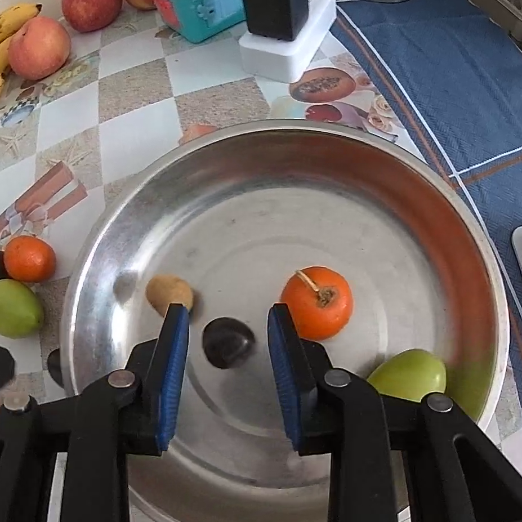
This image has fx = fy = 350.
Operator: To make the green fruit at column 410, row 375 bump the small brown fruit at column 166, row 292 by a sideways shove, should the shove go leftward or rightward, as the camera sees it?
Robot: Leftward.
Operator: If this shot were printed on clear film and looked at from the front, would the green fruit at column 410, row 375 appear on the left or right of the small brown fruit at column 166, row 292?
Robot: Right.
